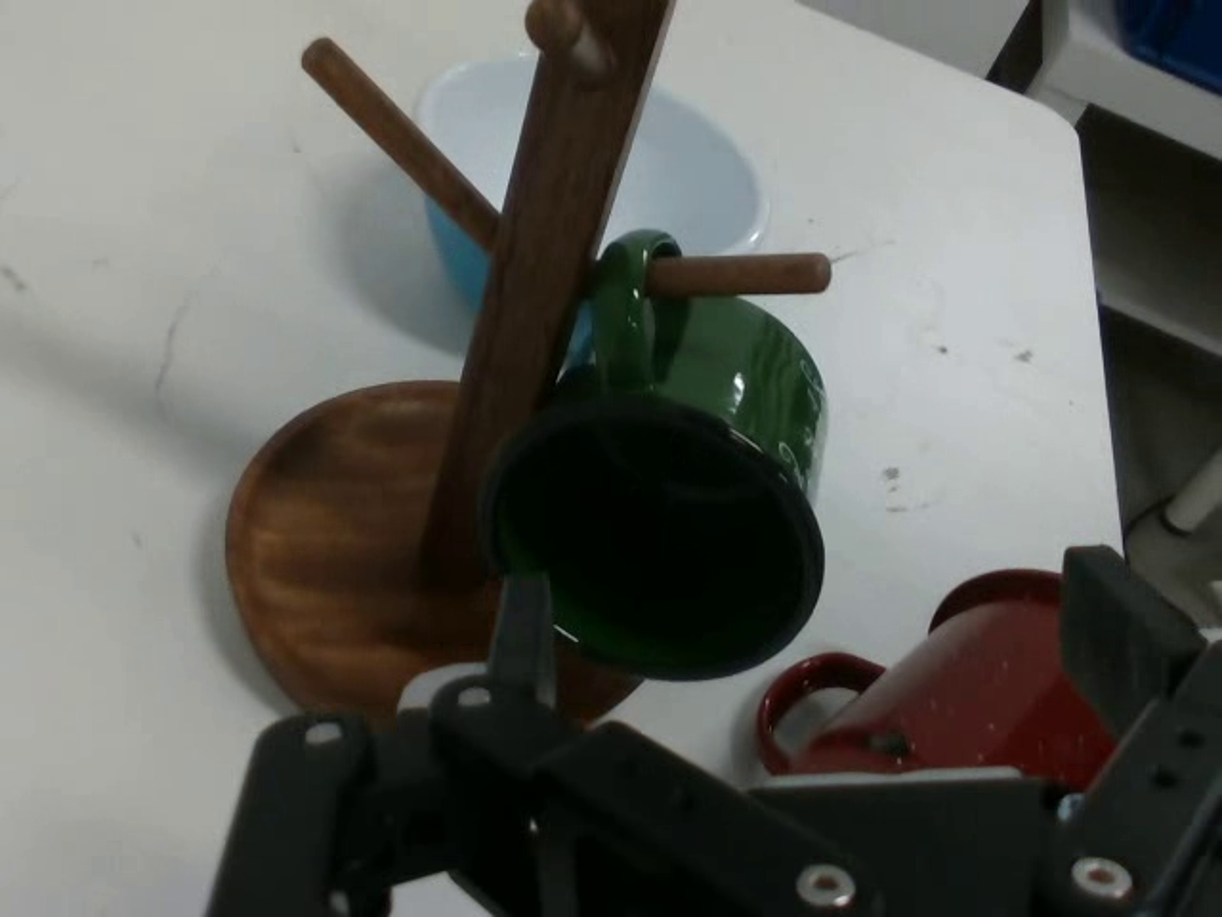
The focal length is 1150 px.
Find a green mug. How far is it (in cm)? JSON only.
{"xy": [655, 488], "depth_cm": 35.4}
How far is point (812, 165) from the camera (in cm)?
63.2
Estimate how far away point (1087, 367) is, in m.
0.579
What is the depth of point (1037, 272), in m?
0.625
